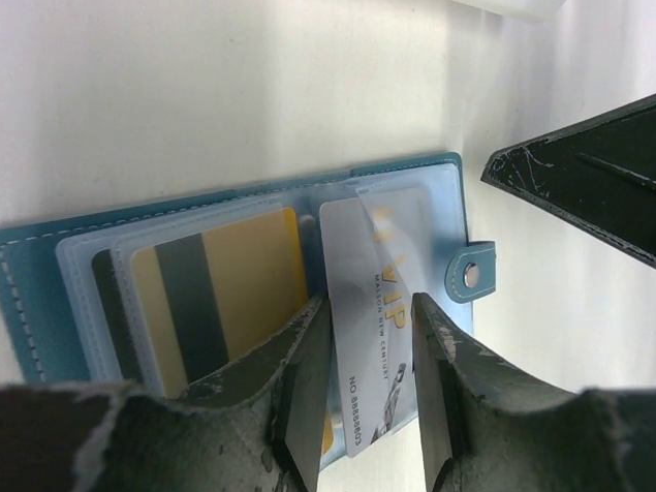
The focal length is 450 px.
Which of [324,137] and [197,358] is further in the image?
[324,137]

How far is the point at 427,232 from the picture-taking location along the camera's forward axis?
18.2 cm

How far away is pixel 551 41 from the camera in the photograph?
231 mm

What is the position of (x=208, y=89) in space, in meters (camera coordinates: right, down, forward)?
(-0.033, -0.044, 0.129)

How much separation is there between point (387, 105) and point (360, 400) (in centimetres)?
11.0

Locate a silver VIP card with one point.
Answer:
(387, 340)

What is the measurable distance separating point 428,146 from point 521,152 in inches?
1.46

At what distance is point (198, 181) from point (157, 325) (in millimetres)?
41

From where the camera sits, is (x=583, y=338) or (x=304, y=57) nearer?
(x=304, y=57)

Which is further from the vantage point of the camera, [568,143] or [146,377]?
[568,143]

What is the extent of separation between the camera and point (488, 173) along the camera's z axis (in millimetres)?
178

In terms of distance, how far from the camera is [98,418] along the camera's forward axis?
0.035 m

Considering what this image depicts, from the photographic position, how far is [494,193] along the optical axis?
21.2cm

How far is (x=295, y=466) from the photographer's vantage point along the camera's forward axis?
0.297 feet

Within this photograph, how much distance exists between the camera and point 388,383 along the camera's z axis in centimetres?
17.1

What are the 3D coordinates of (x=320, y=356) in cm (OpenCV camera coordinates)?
(-0.2, 3.2, 12.9)

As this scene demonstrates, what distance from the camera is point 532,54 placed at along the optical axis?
22.1 cm

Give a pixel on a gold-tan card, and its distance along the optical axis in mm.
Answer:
[243,278], 130 mm

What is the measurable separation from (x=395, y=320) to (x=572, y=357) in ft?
0.590
